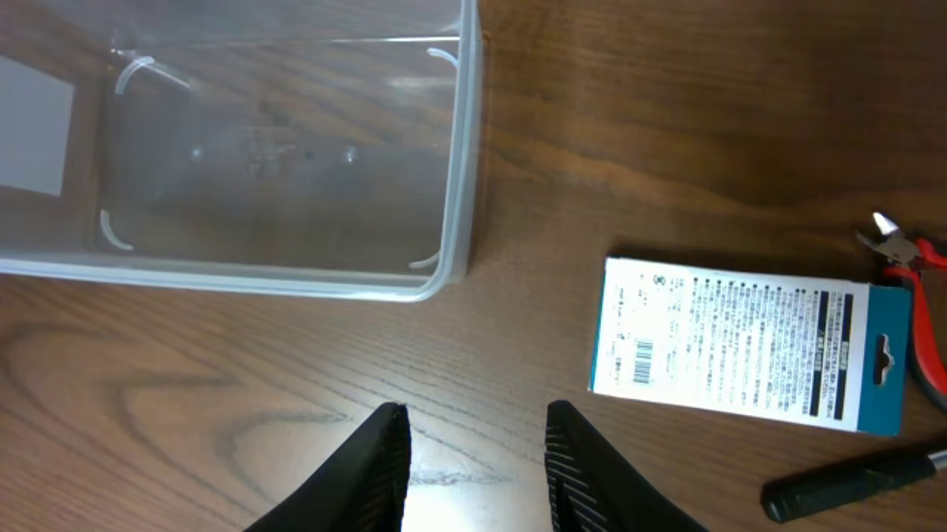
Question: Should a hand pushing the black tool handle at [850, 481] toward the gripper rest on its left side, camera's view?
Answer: No

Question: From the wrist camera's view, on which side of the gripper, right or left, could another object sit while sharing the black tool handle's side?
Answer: Right

